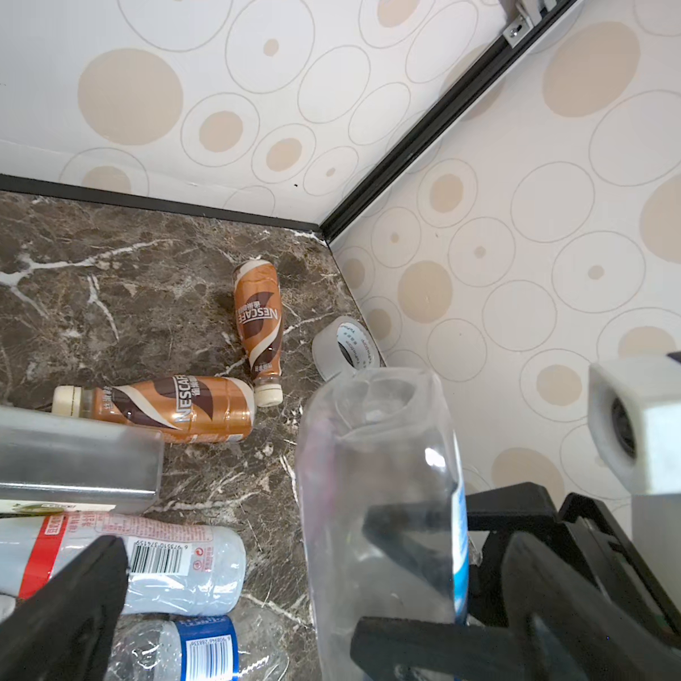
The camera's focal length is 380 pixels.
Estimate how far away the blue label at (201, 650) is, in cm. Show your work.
True size ≈ 3.8 cm
Opposite edges: (182, 652), (237, 647)
Size in pixels = √((237 − 182)² + (652 − 647)²) = 55 px
Depth = focal length × true size ÷ size in pixels = 380 × 3.8 ÷ 55 = 26.3 cm
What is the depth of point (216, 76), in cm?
41.9
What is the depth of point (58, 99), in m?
0.37
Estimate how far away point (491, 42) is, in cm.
54.5
